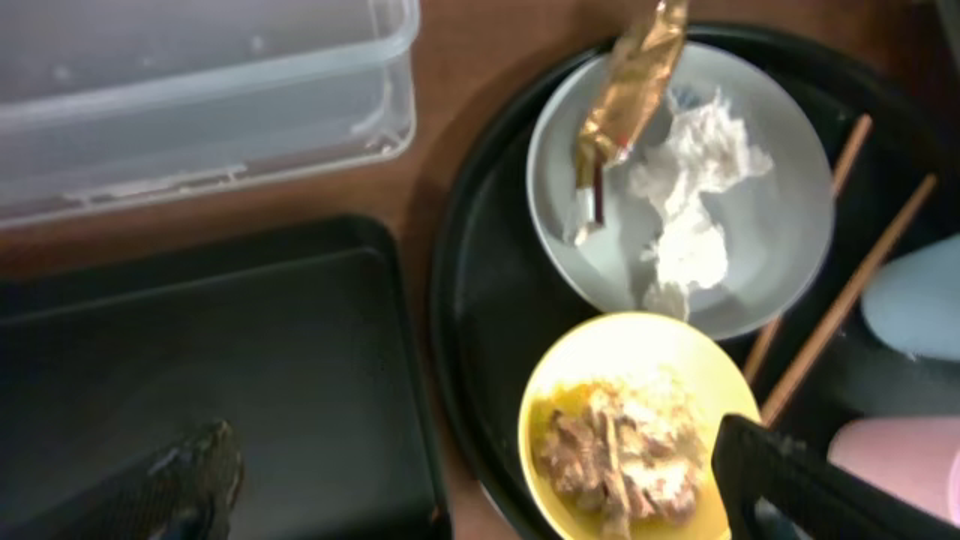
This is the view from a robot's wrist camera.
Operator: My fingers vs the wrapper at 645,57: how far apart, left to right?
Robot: 9.9 cm to the right, approximately.
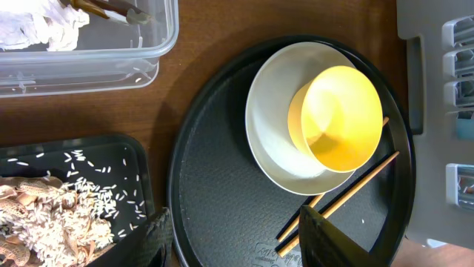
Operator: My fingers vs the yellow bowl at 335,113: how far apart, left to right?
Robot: 13.2 cm to the right, approximately.
